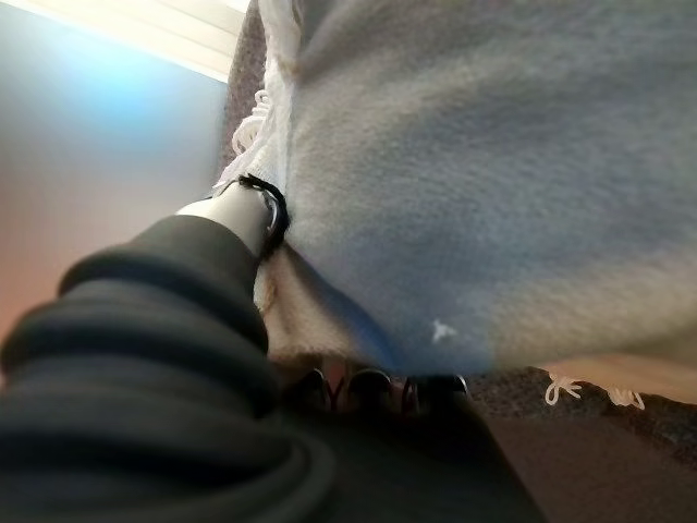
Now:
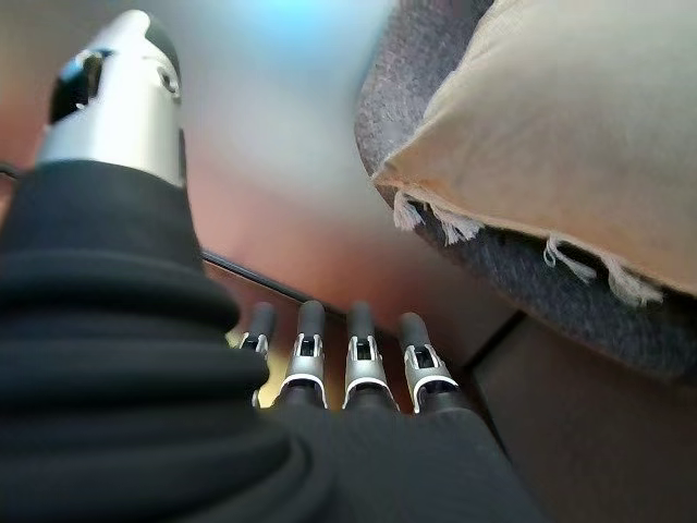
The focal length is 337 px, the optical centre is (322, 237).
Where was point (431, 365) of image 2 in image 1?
moved
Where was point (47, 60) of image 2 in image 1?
out of view
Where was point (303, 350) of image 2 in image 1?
moved
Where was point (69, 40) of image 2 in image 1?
out of view
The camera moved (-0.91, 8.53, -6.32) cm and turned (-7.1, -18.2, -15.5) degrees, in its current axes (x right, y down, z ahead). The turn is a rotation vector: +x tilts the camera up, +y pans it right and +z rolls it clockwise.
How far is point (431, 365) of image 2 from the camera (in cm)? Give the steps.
Same point in image 1: it moved, so can't triangulate
Depth by eye ≈ 12.4 cm
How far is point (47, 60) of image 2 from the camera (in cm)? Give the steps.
Same point in image 1: out of view, so can't triangulate
Depth by eye ≈ 80.0 cm
